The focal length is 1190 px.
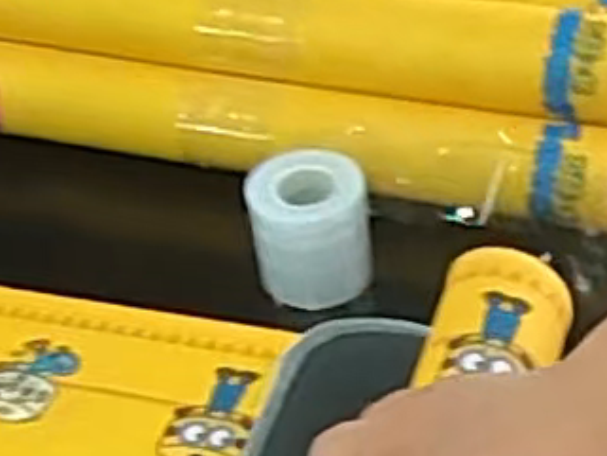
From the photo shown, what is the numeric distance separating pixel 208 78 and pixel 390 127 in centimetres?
12.2

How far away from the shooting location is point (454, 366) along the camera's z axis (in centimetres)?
48.7

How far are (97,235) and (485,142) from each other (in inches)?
12.86

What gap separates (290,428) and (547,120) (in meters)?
0.26

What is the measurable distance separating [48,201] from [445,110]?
31.1 centimetres

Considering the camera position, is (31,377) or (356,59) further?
(356,59)

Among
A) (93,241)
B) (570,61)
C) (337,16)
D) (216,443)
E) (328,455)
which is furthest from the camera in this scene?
(93,241)

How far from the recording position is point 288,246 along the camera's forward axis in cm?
65.0

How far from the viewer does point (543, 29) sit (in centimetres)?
69.5

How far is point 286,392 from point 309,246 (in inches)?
4.38

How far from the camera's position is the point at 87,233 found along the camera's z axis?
2.903 feet

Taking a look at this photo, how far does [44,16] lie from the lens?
0.80m

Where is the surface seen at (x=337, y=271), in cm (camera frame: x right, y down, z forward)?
(1.9, 2.4, 66.0)

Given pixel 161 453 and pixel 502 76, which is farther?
pixel 502 76

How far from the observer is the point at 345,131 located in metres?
0.73

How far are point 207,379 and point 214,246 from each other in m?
0.30

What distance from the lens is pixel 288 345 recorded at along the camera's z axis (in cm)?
59.3

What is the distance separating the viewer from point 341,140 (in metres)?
0.73

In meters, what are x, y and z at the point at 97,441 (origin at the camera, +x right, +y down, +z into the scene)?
(-0.095, 0.100, 0.562)

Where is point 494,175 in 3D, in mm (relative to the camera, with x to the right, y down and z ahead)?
(110, -31, 684)

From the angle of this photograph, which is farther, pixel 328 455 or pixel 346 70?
pixel 346 70

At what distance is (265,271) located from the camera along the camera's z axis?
2.191 ft

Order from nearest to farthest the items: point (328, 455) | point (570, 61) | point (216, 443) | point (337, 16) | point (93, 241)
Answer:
point (328, 455) → point (216, 443) → point (570, 61) → point (337, 16) → point (93, 241)
